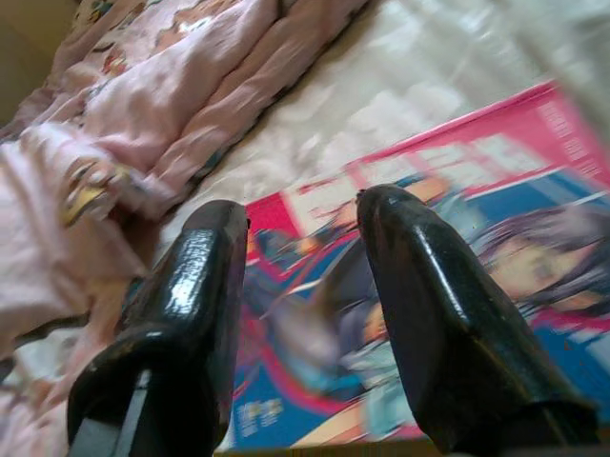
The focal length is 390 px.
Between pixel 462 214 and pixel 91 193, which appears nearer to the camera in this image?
pixel 462 214

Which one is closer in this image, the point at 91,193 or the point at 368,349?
the point at 368,349

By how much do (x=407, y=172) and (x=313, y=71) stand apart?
0.596ft

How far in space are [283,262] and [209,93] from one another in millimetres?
205

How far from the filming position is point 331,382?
6.17 inches

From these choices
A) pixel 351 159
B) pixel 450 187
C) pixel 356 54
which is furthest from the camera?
pixel 356 54

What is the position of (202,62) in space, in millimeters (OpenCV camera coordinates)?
(-86, -143, 338)

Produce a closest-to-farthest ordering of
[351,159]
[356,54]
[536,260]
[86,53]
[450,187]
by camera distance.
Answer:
[536,260] → [450,187] → [351,159] → [356,54] → [86,53]

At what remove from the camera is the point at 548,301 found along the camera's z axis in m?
0.133

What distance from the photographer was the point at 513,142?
7.11 inches

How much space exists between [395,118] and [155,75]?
9.19 inches

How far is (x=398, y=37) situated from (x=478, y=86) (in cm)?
10.4

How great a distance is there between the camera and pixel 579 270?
0.134 m

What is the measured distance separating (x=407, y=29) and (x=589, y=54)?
0.137 m

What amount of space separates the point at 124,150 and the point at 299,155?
0.549 ft

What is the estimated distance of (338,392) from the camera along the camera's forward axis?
0.502 ft

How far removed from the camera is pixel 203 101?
0.343m

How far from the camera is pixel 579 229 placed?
0.141m

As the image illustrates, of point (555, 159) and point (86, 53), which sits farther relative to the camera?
point (86, 53)

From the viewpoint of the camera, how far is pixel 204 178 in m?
0.335

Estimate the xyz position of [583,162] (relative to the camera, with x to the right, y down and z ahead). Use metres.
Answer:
(0.118, -0.026, 0.157)

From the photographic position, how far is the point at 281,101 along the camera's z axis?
1.112 ft

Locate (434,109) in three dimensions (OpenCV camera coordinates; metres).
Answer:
(0.080, -0.068, 0.227)
